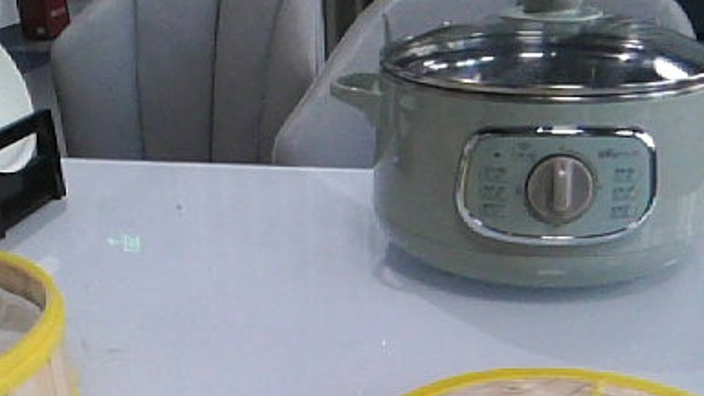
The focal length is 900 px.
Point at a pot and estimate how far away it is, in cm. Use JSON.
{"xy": [556, 153], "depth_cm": 54.3}
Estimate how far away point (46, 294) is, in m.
0.471
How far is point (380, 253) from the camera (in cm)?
68.9
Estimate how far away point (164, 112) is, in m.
1.666
